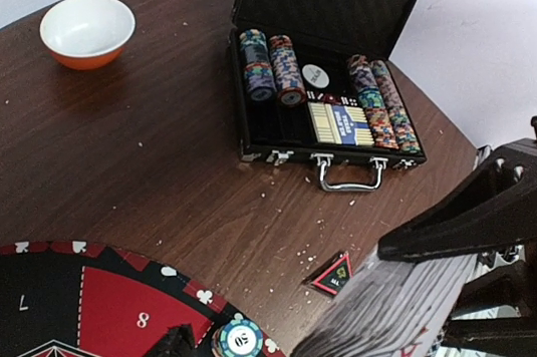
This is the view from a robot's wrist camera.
> Which way, left or right, should the white bowl at (x=86, y=29) be pushed, as seen from the camera, to bring it to the middle of the picture?
(A) left
(B) right
B
> If you covered the left half of this photo with your hand, would most of the white bowl at (x=86, y=29) still be visible?
(A) yes
(B) no
B
